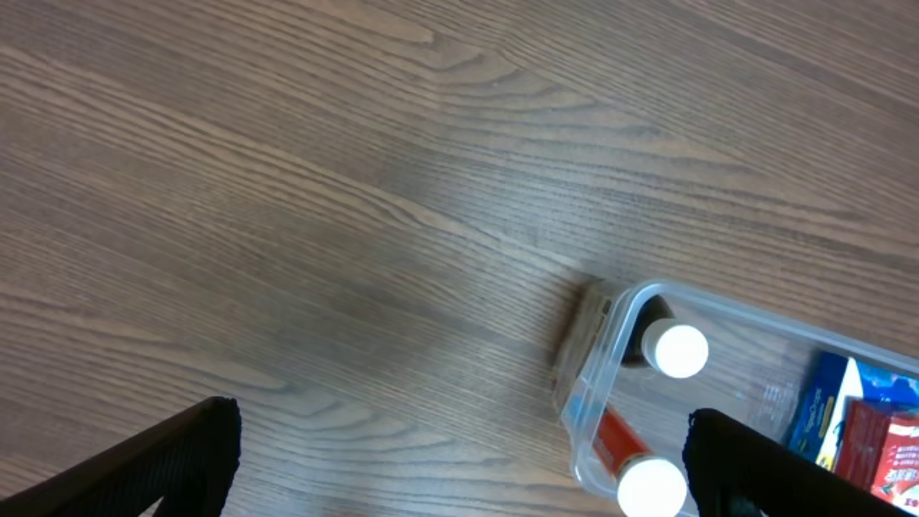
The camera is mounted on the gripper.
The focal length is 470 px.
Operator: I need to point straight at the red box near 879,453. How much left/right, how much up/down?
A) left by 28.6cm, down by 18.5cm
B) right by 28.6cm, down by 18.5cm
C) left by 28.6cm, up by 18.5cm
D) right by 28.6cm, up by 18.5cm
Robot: B
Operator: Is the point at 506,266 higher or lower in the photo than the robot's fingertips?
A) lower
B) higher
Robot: B
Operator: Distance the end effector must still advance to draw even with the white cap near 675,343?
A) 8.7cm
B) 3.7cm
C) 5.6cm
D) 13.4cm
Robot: D
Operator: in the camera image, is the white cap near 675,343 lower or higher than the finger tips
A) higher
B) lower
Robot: A
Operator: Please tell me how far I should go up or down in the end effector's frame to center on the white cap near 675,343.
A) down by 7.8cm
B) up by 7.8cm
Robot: A
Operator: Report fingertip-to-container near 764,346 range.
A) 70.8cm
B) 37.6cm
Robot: B
